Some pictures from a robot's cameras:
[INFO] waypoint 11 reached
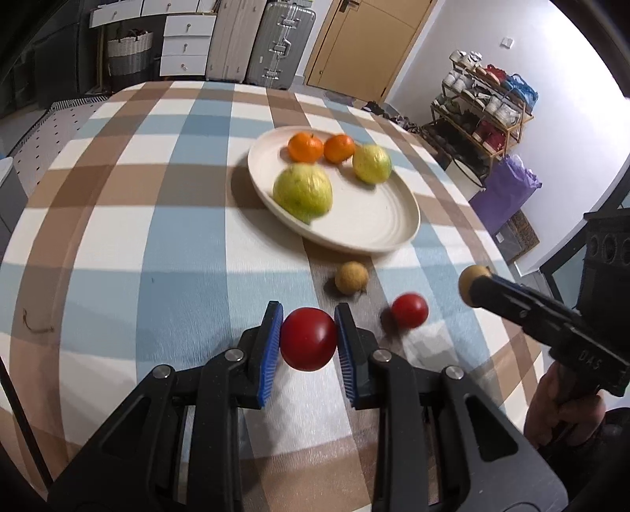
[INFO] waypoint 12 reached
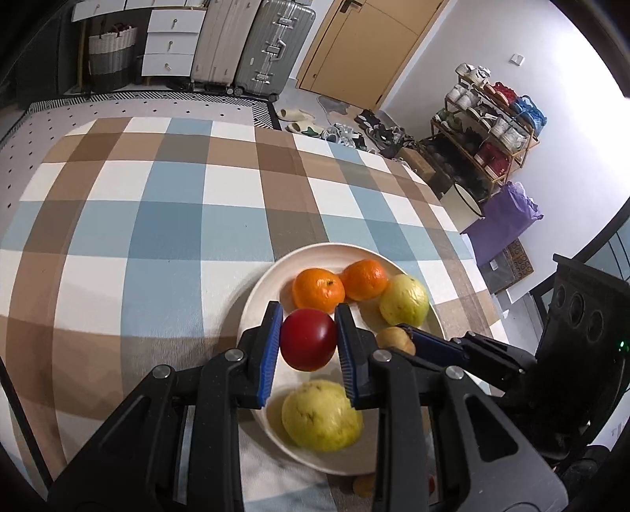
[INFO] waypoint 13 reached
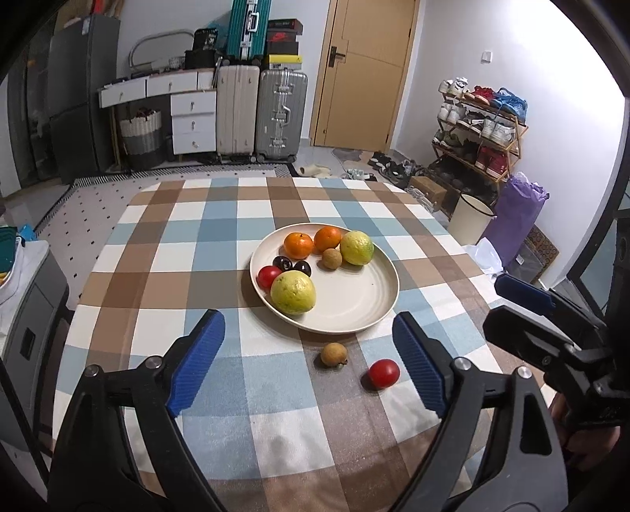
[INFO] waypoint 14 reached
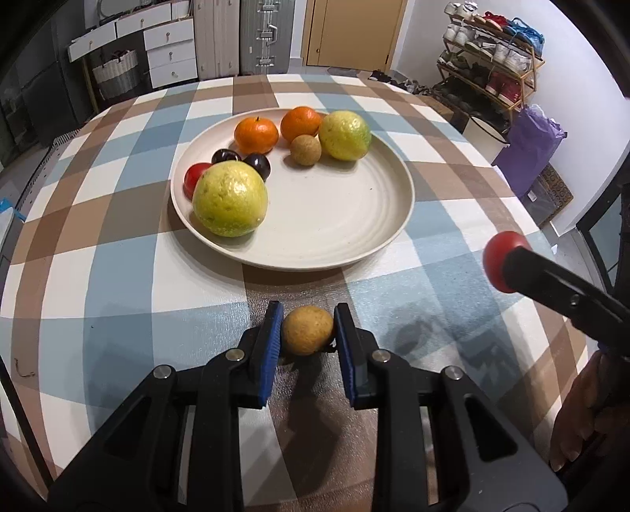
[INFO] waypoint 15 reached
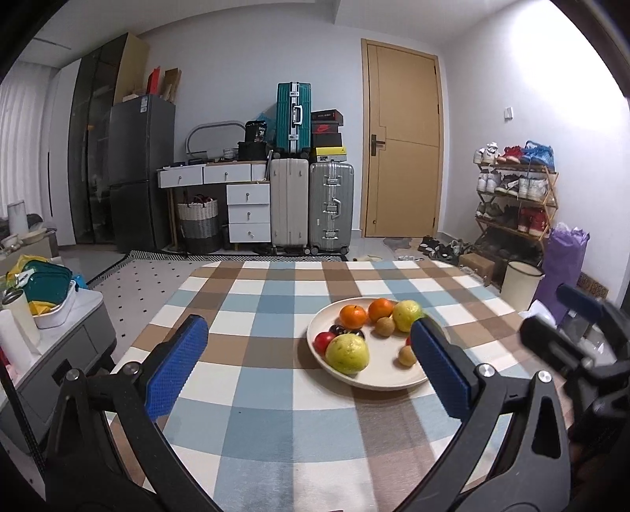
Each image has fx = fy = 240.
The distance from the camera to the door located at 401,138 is 84.6 inches.
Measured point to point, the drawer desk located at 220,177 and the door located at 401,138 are 69.5 inches apart.
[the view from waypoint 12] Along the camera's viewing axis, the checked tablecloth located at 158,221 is 7.3 inches out.
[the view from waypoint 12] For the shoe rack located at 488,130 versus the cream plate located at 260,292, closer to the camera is the cream plate.
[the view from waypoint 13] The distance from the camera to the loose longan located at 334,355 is 8.6 inches.
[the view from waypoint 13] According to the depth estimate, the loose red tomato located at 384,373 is 8.1 inches from the camera.
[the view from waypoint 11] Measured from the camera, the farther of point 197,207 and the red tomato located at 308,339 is point 197,207.
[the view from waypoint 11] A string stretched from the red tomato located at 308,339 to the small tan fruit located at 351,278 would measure 3.1 inches.
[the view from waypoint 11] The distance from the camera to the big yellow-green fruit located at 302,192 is 7.0 inches.
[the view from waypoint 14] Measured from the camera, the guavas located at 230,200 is 5.0 inches away.
